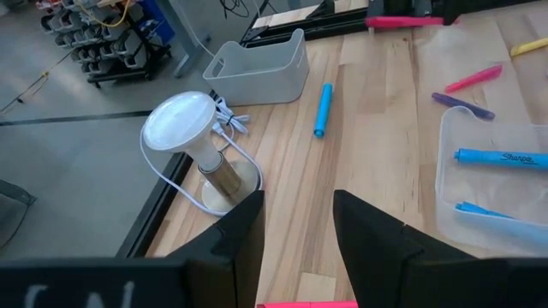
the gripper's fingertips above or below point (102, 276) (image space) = above
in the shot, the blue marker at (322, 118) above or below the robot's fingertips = above
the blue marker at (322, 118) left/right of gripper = right
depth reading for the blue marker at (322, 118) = 465 mm
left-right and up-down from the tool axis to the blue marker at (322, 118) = right: 66 mm, then down: 43 mm
